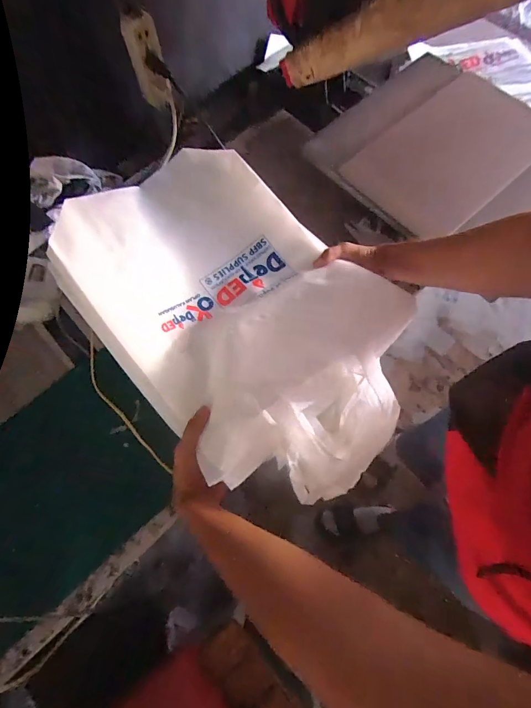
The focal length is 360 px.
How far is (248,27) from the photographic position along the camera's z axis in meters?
0.794

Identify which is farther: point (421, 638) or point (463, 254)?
point (463, 254)

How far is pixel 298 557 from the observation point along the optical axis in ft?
1.105

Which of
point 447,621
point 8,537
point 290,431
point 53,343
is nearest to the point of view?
point 290,431

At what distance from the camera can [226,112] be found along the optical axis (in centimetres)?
84.1

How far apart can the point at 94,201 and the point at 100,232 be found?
0.168 feet

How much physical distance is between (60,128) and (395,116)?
0.714 metres

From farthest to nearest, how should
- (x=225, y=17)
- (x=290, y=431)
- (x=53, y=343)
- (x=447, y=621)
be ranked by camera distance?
(x=447, y=621) > (x=225, y=17) > (x=53, y=343) > (x=290, y=431)

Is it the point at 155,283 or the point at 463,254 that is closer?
the point at 463,254

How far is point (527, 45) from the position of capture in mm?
855

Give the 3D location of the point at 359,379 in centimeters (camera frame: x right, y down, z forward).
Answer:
(12.0, 3.3, 45.4)

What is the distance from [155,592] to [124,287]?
1089 mm

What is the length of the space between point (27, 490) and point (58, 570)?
0.430 feet

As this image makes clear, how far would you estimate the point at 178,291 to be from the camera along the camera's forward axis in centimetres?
54.8

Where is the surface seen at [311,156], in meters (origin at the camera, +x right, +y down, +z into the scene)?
(0.087, -0.371, 0.668)

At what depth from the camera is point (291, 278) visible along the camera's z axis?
0.546 m

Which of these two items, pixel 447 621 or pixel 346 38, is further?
pixel 447 621

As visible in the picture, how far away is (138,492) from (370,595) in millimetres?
405

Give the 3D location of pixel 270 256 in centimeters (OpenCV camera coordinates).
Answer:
(0.8, -15.7, 57.1)

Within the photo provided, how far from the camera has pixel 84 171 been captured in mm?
747

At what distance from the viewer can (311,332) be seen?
0.469 m

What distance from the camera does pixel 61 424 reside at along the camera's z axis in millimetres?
609

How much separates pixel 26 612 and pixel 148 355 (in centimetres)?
39.2
